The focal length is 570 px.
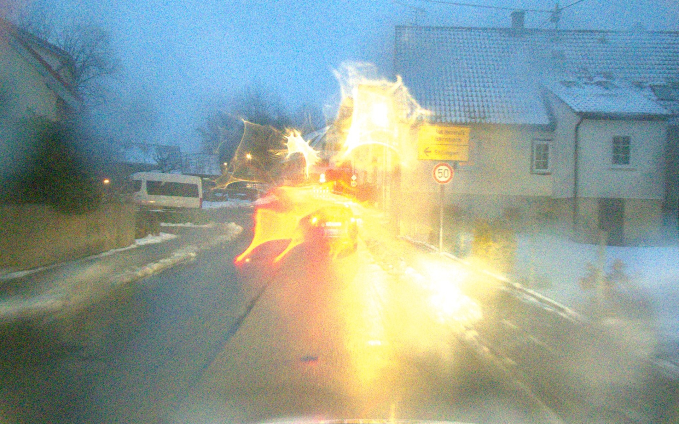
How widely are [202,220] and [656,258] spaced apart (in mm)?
20167

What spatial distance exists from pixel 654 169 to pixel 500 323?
17.0 metres

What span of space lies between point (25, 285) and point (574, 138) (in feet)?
62.2

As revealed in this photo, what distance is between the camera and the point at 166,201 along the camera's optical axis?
32.7 meters

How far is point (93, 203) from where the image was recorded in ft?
44.1

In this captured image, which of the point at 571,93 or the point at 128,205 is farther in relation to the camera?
the point at 571,93

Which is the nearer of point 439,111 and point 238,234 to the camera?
point 439,111

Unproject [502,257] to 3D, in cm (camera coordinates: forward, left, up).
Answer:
(1183, -326, -96)

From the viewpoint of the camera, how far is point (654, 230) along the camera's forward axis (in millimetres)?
21149

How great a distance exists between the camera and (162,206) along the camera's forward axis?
29.6 meters

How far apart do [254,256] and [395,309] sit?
8928 mm

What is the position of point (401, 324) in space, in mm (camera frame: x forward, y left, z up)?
(7485, -734, -1444)

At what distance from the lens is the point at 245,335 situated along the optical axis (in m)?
6.92

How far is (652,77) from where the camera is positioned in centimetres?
2576

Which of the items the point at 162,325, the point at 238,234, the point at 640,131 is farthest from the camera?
the point at 238,234

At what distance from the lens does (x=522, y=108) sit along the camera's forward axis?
80.1 ft

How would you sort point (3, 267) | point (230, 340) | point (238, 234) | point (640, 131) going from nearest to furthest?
1. point (230, 340)
2. point (3, 267)
3. point (640, 131)
4. point (238, 234)

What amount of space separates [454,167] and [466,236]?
1904 millimetres

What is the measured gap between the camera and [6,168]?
37.1 ft

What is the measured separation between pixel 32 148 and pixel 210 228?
15.3 m

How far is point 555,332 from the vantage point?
6.64 meters

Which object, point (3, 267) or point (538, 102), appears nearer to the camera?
point (3, 267)

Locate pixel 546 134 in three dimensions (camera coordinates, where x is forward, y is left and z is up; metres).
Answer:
(24.22, -8.54, 3.02)
